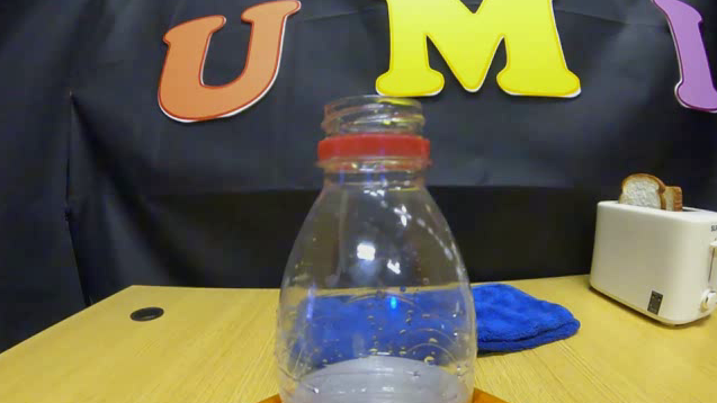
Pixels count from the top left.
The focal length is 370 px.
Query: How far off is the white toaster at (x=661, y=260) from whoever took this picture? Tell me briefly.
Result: Approximately 0.297 m.
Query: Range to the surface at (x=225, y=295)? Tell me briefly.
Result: 0.522 m.
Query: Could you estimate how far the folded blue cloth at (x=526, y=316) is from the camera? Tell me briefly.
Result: Maybe 0.328 m.
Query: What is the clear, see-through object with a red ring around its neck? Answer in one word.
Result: Bottle
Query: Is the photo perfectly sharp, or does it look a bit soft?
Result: The photo looks a bit soft, with fine details slightly smeared.
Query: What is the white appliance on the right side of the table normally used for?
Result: It is normally used for toasting slices of bread.
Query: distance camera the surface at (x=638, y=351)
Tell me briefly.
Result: The surface at (x=638, y=351) sits about 0.246 m away.
